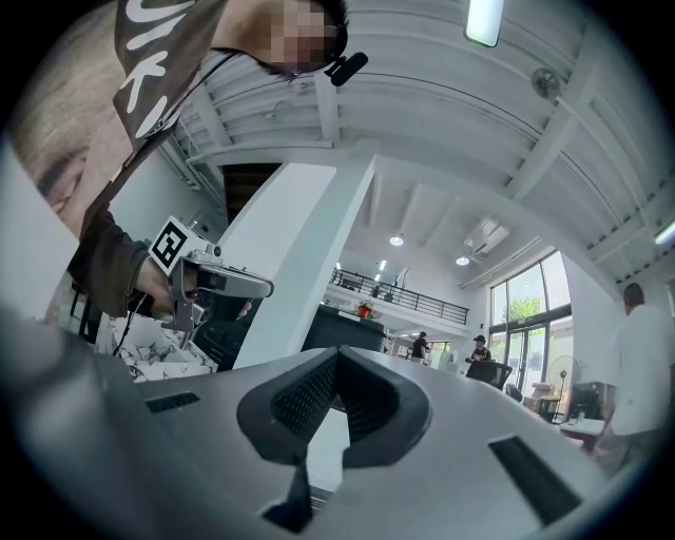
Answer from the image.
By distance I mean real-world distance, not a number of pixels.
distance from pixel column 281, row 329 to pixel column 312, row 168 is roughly 169 cm
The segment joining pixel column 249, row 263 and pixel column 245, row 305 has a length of 111 cm.
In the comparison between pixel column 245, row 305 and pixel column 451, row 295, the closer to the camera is pixel column 245, row 305.
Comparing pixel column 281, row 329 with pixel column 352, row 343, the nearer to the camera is pixel column 281, row 329.
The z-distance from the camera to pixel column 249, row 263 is 118 cm.
